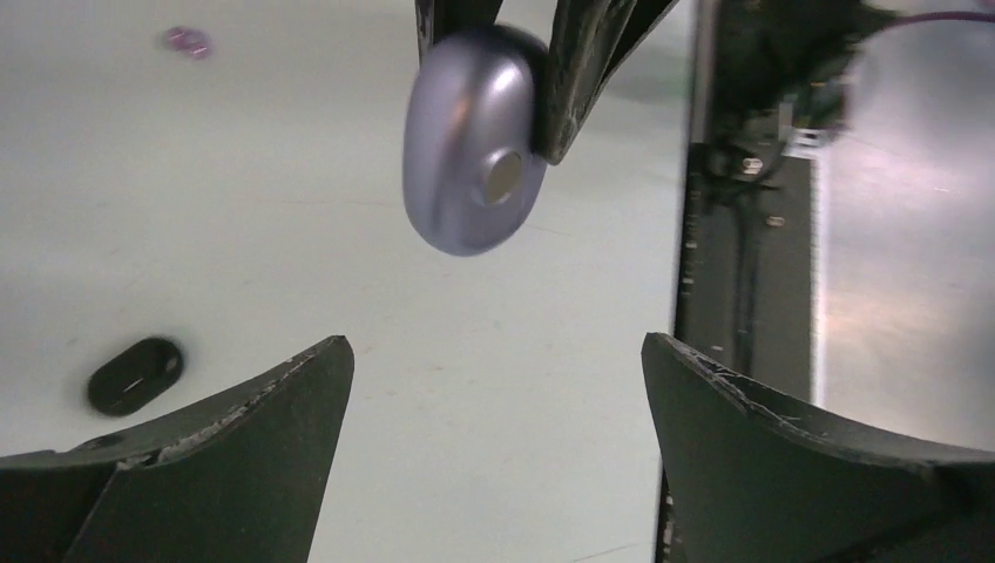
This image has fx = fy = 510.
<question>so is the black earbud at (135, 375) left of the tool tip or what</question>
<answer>yes</answer>
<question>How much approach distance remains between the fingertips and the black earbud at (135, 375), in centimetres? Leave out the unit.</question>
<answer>9.2</answer>
